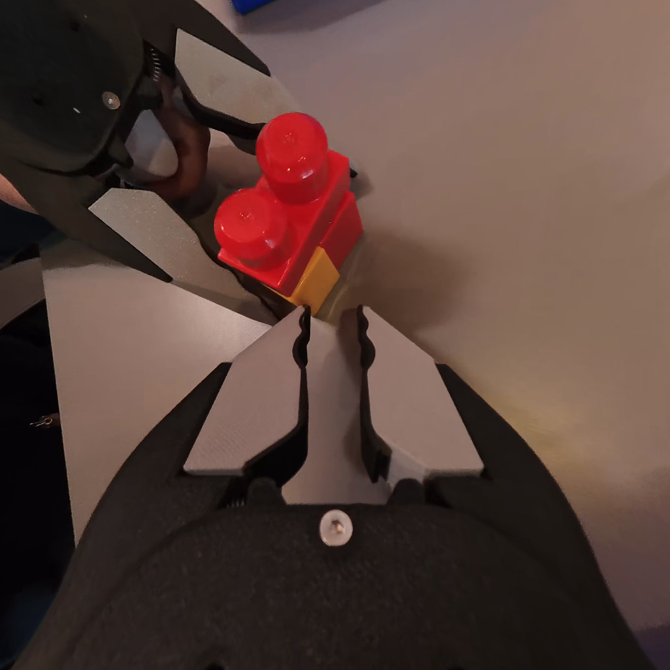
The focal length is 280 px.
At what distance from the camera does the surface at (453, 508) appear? It's roughly 5.6 cm from the lens.
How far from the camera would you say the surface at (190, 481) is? Looks like 6.1 cm.
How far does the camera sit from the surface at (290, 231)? 11.3 cm or so.
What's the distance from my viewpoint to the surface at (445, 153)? Close to 17.2 cm.
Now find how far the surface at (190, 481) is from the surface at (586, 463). Roughly 17.1 cm in a straight line.
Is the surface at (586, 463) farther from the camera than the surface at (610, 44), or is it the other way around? The surface at (610, 44) is deeper.
